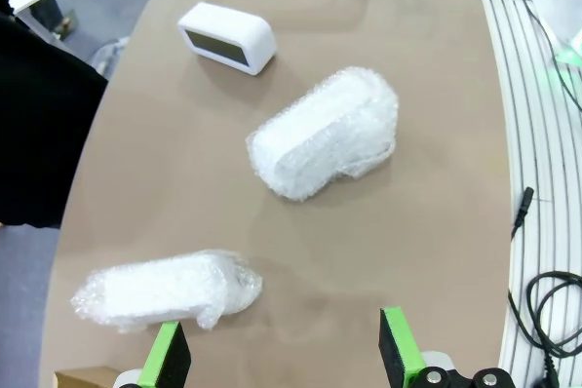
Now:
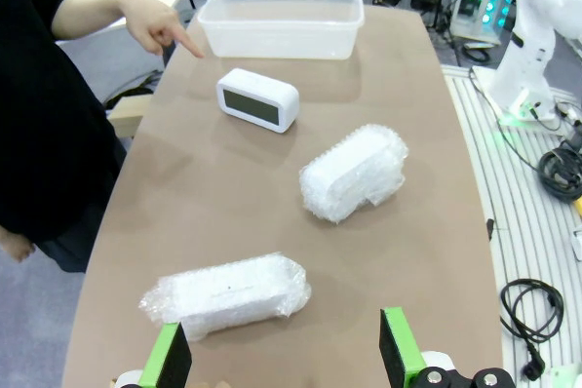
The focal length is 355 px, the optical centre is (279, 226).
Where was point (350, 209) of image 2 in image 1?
[318, 183]
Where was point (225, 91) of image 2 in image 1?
[187, 31]
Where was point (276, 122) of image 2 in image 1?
[245, 63]
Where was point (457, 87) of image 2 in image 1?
[506, 8]
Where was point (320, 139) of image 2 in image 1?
[302, 82]
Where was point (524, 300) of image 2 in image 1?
[556, 299]
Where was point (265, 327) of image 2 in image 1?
hidden
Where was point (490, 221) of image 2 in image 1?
[529, 190]
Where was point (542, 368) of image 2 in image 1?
out of view
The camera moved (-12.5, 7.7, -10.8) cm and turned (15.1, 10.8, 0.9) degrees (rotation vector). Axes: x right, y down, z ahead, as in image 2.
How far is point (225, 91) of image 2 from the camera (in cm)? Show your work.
Same point in image 1: (187, 31)
Lens distortion: too large to triangulate
Depth by eye ≈ 55.8 cm
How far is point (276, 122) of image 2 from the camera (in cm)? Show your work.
Same point in image 1: (245, 63)
Lens distortion: too large to triangulate
Depth by eye ≈ 56.1 cm
